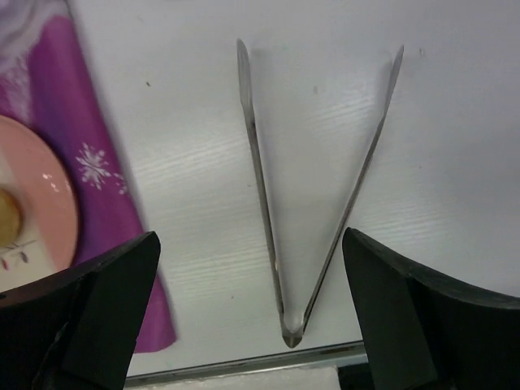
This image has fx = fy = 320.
> Relative to my fingertips, how far to the side is the bread seen at (10, 210)?
9.6 inches left or so.
> Can you tell how far the plate seen at (33, 174) is from the camera?
12.7 inches from the camera.
> From the camera, how far is the bread seen at (10, 210)?
I'd say 12.4 inches.
> Where does the plate seen at (33, 174) sit, left or right, with respect to the gripper?
Hmm, left.
